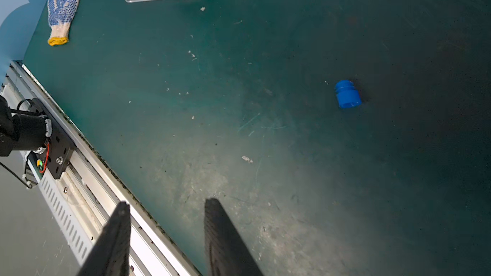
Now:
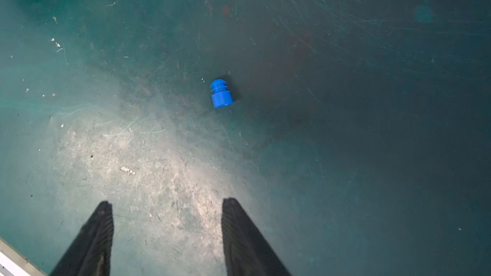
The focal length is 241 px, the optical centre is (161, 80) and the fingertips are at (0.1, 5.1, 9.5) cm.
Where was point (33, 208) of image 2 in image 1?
[166, 182]
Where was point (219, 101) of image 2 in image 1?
[345, 100]
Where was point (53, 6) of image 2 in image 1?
[191, 27]
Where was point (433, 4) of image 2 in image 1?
out of view
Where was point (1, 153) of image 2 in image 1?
[146, 136]
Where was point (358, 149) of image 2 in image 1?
out of view
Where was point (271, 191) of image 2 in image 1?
[412, 199]
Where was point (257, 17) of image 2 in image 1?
[389, 22]
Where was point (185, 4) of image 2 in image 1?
[308, 17]
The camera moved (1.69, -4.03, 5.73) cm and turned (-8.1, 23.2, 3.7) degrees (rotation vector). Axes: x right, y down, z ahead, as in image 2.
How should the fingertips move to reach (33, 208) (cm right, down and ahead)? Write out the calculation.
Match in image 1: (166, 182)
Lens distortion: small
With the camera's turn undone = (166, 182) rotated by (8.1, -23.2, -3.7) degrees = (72, 152)
Shift in y = 152 − 208 = -56 px
Pixels from centre = 152 − 80 = 72 px
Depth = (focal length × move down − pixels from centre × move ahead) / shift = (241 × (-4.03) − 72 × 5.73) / (-56) = (-971.23 − 412.56) / (-56) = -1383.79 / (-56) = 24.7 cm
Right of the camera ≈ -13.2 cm
Down from the camera ≈ 12.3 cm
From the fingertips = (right, down, depth) − fingertips = (-13.2, 12.3, 24.7) − (0.1, 5.1, 9.5) = (-13.3, 7.2, 15.2) cm
Is that point where the fingertips would close? no
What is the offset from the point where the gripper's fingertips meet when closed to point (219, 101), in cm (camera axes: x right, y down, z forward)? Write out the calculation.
Match in image 1: (345, 100)
Lens distortion: small
With the camera's turn undone = (345, 100) rotated by (8.1, -23.2, -3.7) degrees = (222, 58)
Shift in y = 58 − 101 = -43 px
Pixels from centre = 58 − 80 = -22 px
Depth = (focal length × move down − pixels from centre × move ahead) / shift = (241 × (-4.03) − (-22) × 5.73) / (-43) = (-971.23 − (-126.06)) / (-43) = -845.17 / (-43) = 19.7 cm
Right of the camera = (x − centre x) × depth / focal length = (219 − 161) × 19.7 / 241 = 4.7 cm
Down from the camera = (y − centre y) × depth / focal length = (101 − 80) × 19.7 / 241 = 1.7 cm
From the fingertips = (right, down, depth) − fingertips = (4.7, 1.7, 19.7) − (0.1, 5.1, 9.5) = (4.6, -3.4, 10.2) cm
Is that point where the fingertips would close? no
